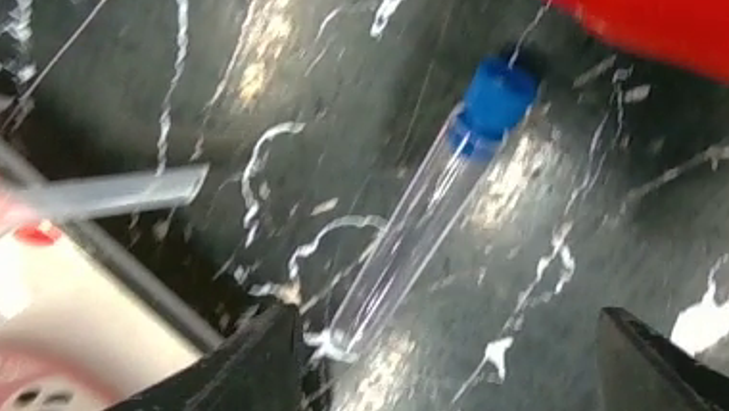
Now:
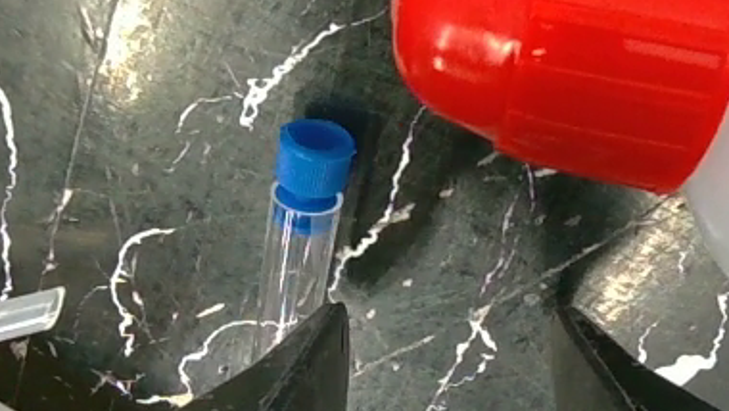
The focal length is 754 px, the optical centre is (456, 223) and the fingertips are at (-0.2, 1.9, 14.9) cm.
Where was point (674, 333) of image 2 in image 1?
out of view
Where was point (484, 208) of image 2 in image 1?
[575, 127]
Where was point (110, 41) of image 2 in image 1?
out of view
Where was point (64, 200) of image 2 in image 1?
[217, 93]
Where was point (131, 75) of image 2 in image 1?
out of view
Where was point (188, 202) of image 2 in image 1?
[319, 103]
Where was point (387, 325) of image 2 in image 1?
[477, 234]
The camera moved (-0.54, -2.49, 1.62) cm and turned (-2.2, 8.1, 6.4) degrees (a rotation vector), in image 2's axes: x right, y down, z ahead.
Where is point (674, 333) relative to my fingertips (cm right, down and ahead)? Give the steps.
Same point in image 1: out of view, so can't triangulate
Estimated depth ≈ 15.5 cm
Right of the camera = (x − centre x) × depth ÷ focal length = (674 − 456) × 15.5 ÷ 754 = 4.5 cm
Down from the camera = (y − centre y) × depth ÷ focal length = (333 − 223) × 15.5 ÷ 754 = 2.3 cm
From the fingertips = (right, down, depth) − fingertips = (4.5, 2.3, 15.5) − (-0.2, 1.9, 14.9) = (4.7, 0.4, 0.6) cm
If I closed now, would that point be between the fingertips? maybe
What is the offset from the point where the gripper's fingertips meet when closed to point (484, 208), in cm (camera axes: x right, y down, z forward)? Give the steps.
Same point in image 1: (575, 127)
Lens distortion: small
Corrected for the turn = (575, 127) rotated by (2.2, -8.1, -6.4) degrees = (455, 92)
Disparity in y = 92 − 208 = -116 px
Pixels from centre = 92 − 223 = -131 px
Depth = (focal length × move down − pixels from centre × move ahead) ÷ disparity = (754 × (-2.49) − (-131) × 1.62) ÷ (-116) = (-1877.46 − (-212.22)) ÷ (-116) = -1665.24 ÷ (-116) = 14.4 cm
Right of the camera = (x − centre x) × depth ÷ focal length = (484 − 456) × 14.4 ÷ 754 = 0.5 cm
Down from the camera = (y − centre y) × depth ÷ focal length = (208 − 223) × 14.4 ÷ 754 = -0.3 cm
From the fingertips = (right, down, depth) − fingertips = (0.5, -0.3, 14.4) − (-0.2, 1.9, 14.9) = (0.7, -2.2, -0.5) cm
If I closed now, would that point be between the fingertips? no
